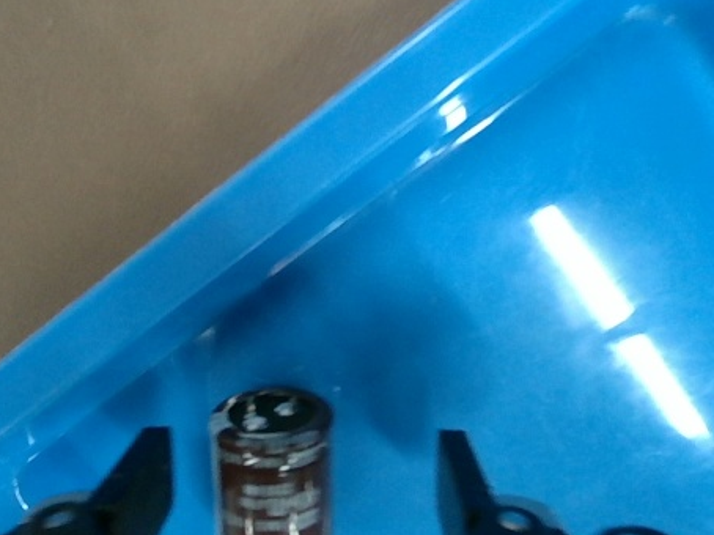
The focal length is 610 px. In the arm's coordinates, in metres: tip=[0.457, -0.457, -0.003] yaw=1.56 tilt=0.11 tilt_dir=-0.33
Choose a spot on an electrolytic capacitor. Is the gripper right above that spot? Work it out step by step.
Electrolytic capacitor: at (274, 498)
Going straight down, the gripper lands at: (303, 476)
Error right in the image ≈ -0.003 m
Error up in the image ≈ 0.015 m (measured in the arm's xy plane; from this camera angle, the point appears below the landing spot)
Image right, in the arm's axes = (cos(yaw), sin(yaw)) = (cos(1.56), sin(1.56)) = (0.011, 1.000)
Image up, in the arm's axes = (-sin(yaw), cos(yaw)) = (-1.000, 0.011)
Move = error right × image right + error up × image up = -0.003 × (0.011, 1.000) + 0.015 × (-1.000, 0.011) = (-0.015, -0.003) m
Target = tip + move = (0.457, -0.457) + (-0.015, -0.003) = (0.442, -0.460) m
Distance to move = √((-0.015)² + (-0.003)²) = 0.015 m
Lined up (within 0.02 m)? 0.015 < 0.02, so yes
